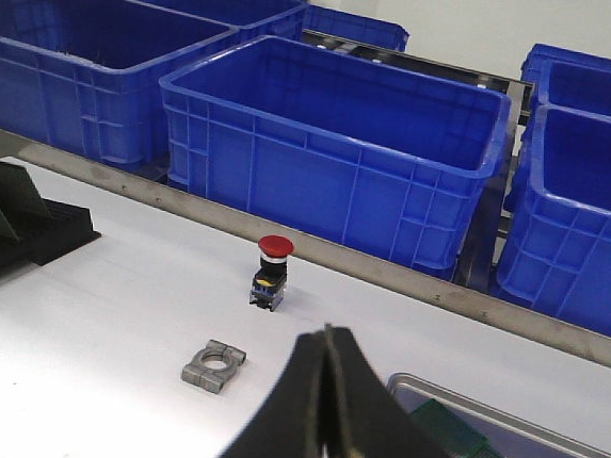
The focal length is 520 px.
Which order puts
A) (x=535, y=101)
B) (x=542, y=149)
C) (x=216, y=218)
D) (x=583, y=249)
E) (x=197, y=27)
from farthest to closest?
1. (x=197, y=27)
2. (x=535, y=101)
3. (x=216, y=218)
4. (x=542, y=149)
5. (x=583, y=249)

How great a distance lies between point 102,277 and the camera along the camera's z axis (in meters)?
0.58

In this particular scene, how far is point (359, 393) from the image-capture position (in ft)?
0.28

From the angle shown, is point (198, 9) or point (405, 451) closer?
point (405, 451)

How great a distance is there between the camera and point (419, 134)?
0.84 m

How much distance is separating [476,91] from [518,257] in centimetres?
30.9

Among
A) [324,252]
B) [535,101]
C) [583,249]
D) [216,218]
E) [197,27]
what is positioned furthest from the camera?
[197,27]

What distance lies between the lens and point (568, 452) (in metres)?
0.46

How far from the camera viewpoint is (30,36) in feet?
3.28

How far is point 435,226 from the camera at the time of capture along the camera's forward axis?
0.60 meters

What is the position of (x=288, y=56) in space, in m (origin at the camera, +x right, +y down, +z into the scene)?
(-0.028, -0.285, 0.866)

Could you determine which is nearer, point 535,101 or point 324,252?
point 324,252

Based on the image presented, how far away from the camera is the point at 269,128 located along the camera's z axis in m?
0.62

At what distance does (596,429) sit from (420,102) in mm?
516

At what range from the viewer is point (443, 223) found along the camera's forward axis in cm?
59.1

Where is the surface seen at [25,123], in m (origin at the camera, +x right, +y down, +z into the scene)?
(-0.412, -0.156, 0.790)

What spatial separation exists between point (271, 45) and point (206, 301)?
490 millimetres

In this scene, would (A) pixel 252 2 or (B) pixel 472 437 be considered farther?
(A) pixel 252 2

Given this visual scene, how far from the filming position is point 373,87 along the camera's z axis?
2.740 ft

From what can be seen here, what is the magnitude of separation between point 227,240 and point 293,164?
144 mm

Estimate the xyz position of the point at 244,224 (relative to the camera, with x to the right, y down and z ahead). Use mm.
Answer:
(-82, -6, 704)

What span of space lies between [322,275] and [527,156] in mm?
289

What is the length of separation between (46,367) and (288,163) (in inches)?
13.25
